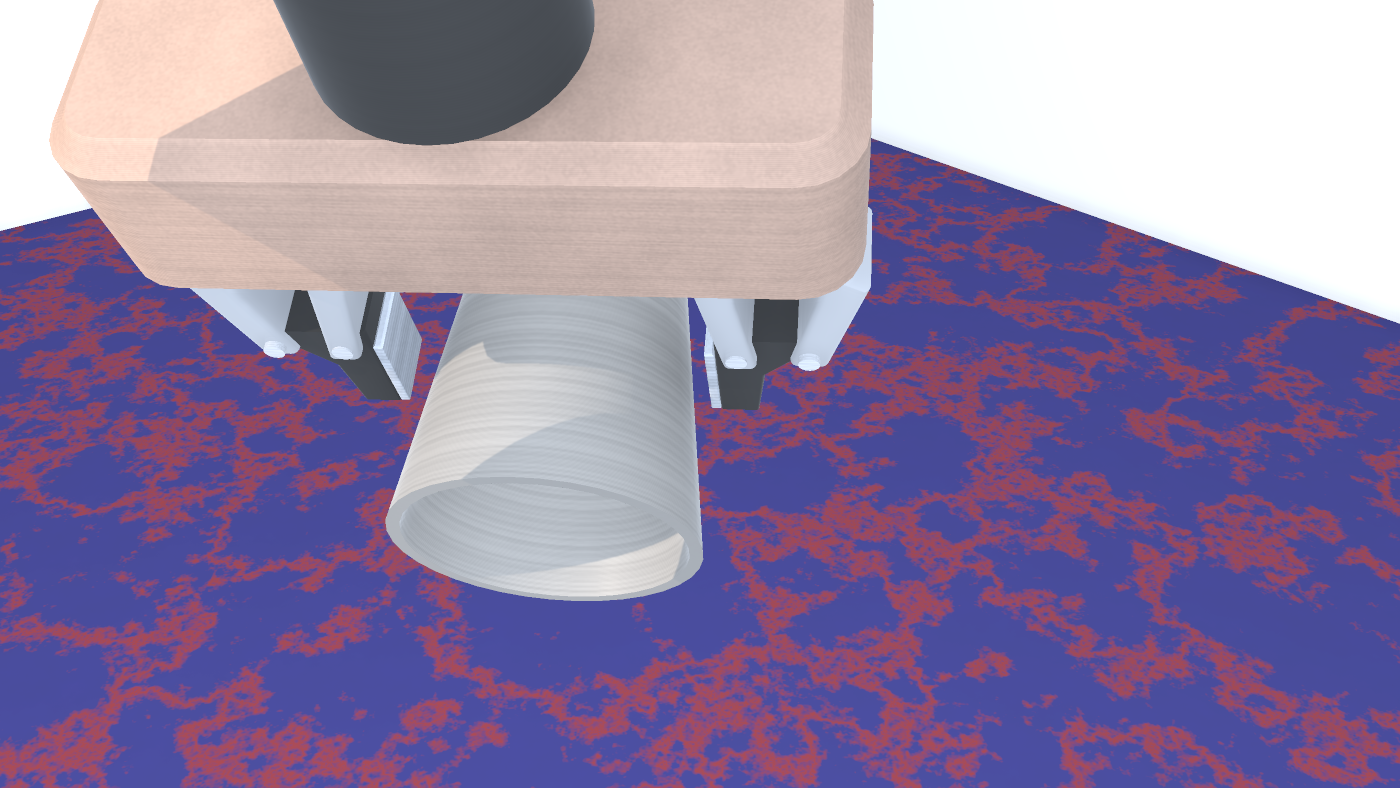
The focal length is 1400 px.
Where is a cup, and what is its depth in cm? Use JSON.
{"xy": [562, 428], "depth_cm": 28.3}
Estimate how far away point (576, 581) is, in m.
0.334
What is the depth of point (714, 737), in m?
1.795
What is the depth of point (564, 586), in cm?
33.4
